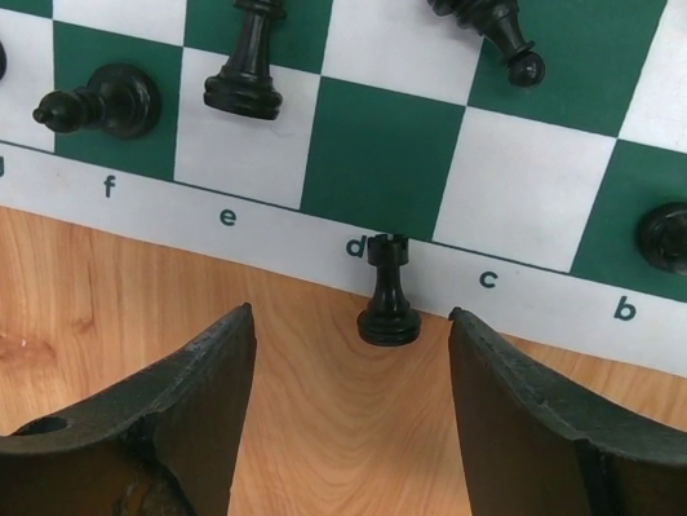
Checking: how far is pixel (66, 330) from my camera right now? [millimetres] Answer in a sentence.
From the viewpoint of this photo, pixel (66, 330) is 187 mm away.
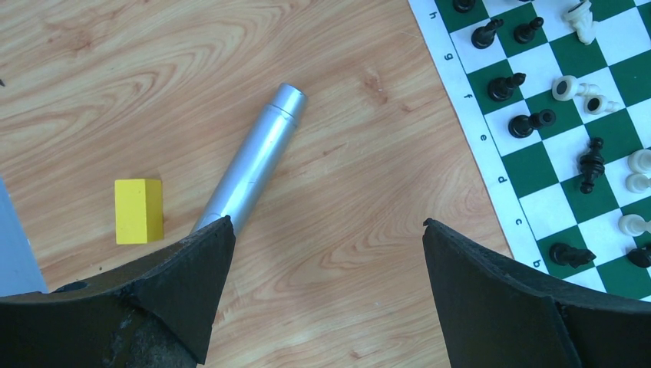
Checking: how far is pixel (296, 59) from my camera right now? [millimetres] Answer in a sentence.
From the viewpoint of this photo, pixel (296, 59) is 278 mm away.
